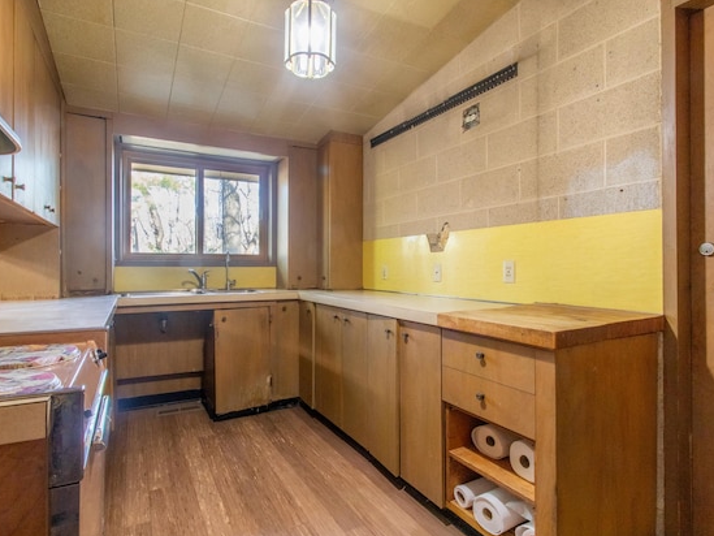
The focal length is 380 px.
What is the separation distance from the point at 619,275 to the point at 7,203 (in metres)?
2.49

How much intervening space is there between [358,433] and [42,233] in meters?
2.30

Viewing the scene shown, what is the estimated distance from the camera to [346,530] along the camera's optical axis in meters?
1.60

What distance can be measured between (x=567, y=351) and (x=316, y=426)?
6.15 ft

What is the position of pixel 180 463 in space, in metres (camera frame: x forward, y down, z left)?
(2.08, 1.10, 1.00)

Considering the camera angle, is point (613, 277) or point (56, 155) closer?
point (613, 277)

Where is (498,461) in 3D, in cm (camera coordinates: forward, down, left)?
(156, 77, -56)

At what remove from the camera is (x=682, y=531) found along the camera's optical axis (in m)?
1.48

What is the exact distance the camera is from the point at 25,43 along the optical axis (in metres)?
1.53

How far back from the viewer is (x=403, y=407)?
189 centimetres

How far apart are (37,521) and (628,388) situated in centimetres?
173

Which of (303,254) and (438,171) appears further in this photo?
(303,254)

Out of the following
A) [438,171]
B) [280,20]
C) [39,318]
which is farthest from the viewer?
[438,171]

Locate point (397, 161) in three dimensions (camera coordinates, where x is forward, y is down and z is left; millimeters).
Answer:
(2897, -804, -295)

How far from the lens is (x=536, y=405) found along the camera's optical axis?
50.4 inches

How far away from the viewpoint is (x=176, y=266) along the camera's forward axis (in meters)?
3.14

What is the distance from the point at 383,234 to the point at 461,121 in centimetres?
105

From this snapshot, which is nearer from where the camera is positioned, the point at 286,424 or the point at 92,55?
the point at 92,55

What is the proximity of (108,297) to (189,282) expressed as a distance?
734 millimetres

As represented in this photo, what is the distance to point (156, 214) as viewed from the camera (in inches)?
123

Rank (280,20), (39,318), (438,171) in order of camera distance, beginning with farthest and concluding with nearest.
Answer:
(438,171) > (280,20) > (39,318)

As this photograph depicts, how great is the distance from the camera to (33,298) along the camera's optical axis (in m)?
2.22

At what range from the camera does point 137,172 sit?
10.0 feet
